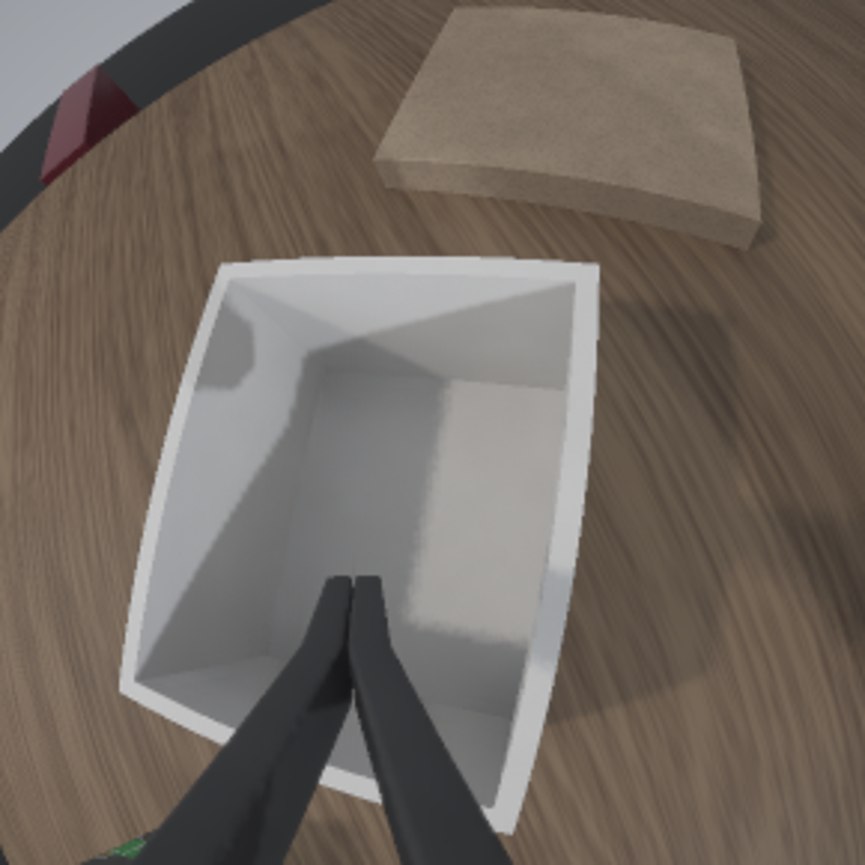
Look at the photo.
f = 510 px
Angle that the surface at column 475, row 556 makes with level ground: 0 deg
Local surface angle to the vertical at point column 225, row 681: 0 deg
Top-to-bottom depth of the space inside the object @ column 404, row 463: 0.084 m
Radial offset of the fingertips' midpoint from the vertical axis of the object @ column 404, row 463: 0.029 m
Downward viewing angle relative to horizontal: 70 deg
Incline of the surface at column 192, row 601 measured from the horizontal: 90 deg
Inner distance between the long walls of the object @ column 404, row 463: 0.111 m
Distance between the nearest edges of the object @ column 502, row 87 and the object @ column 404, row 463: 0.095 m
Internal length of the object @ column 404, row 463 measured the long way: 0.135 m
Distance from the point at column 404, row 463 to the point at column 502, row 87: 0.219 m
